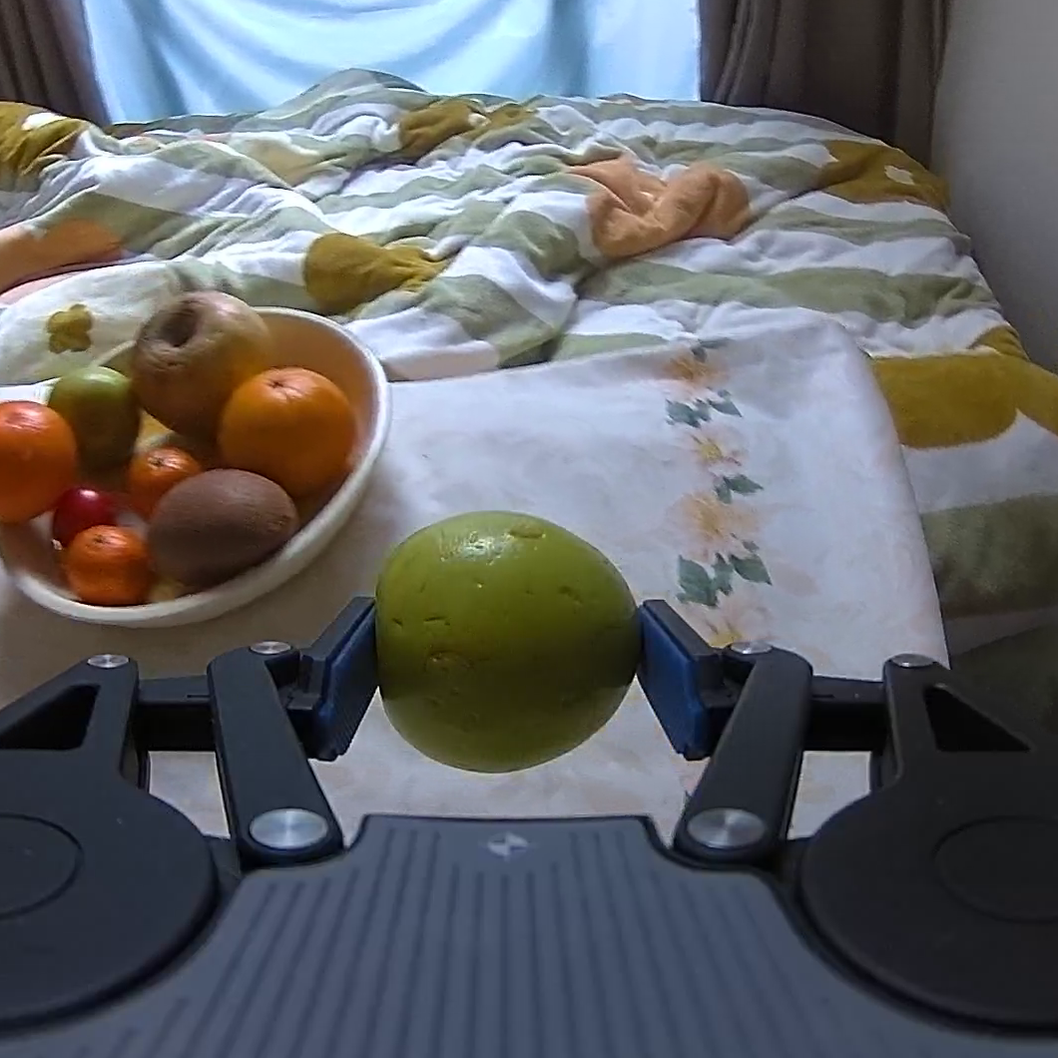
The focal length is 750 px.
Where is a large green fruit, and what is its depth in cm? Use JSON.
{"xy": [507, 627], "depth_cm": 11.5}
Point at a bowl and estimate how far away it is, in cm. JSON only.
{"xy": [302, 338], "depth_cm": 37.0}
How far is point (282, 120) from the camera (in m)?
1.139
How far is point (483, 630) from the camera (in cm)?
11.5
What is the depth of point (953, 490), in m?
0.431
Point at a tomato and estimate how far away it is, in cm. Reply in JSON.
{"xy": [81, 510], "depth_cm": 28.8}
